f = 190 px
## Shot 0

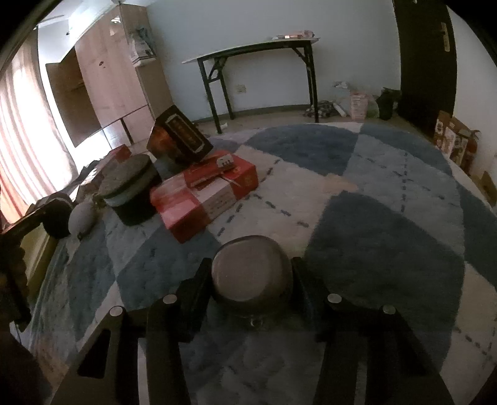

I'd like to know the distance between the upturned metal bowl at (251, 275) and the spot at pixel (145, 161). 0.175 metres
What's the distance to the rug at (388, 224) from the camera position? 0.125 metres
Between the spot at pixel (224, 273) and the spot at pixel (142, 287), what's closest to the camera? the spot at pixel (224, 273)
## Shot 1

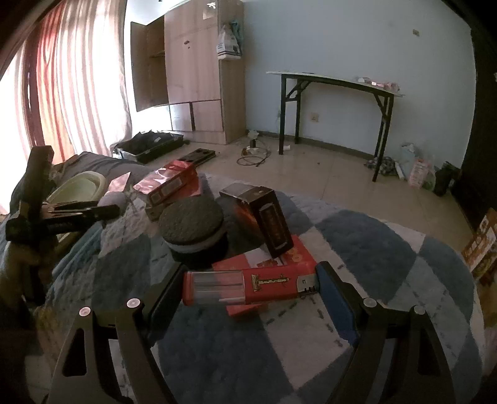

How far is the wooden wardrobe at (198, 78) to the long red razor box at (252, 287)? 2.009 metres
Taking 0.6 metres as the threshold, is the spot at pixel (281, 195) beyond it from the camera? no
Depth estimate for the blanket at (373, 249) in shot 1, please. 0.202 metres
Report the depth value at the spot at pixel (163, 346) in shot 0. 0.052 metres
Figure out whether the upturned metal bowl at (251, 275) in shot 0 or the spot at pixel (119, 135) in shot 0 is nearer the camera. the upturned metal bowl at (251, 275) in shot 0
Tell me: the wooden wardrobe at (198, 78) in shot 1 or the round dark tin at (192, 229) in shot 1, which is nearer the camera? the round dark tin
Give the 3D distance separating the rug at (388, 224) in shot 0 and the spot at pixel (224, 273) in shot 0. 0.128 metres
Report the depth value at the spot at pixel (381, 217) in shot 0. 0.131 metres
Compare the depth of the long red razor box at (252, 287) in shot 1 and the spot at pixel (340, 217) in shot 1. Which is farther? the spot at pixel (340, 217) in shot 1
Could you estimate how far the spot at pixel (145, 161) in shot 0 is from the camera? 0.189 metres
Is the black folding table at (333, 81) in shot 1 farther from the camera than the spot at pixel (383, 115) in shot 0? no
